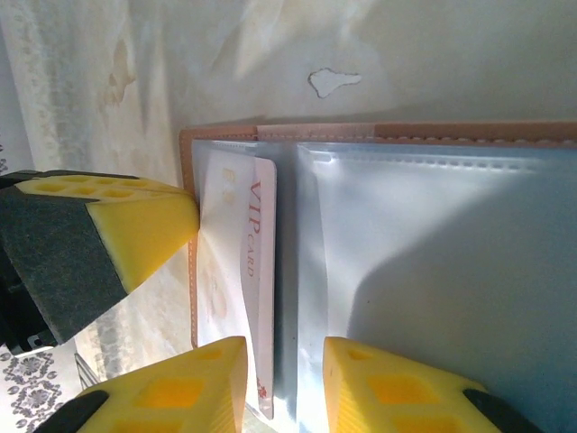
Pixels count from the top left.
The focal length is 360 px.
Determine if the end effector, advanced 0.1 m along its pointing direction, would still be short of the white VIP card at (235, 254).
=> No.
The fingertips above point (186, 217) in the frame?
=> No.
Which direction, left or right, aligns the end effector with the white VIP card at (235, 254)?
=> Left.
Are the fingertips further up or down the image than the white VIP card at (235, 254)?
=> Down.
